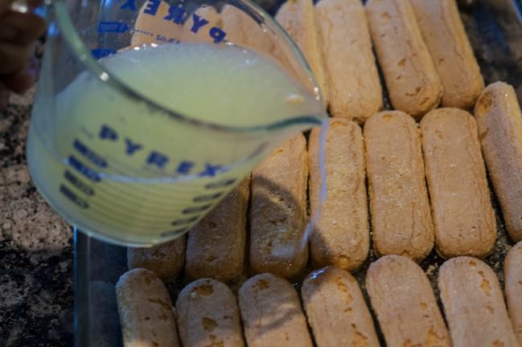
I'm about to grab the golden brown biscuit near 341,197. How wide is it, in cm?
About 2.9cm across.
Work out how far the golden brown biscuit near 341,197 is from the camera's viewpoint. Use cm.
Its depth is about 56.6cm.
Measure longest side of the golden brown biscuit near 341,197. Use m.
About 0.081m, I think.
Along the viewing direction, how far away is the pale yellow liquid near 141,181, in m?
It's roughly 0.417m from the lens.
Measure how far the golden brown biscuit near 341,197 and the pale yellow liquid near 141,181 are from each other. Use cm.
Somewhere around 17.5cm.
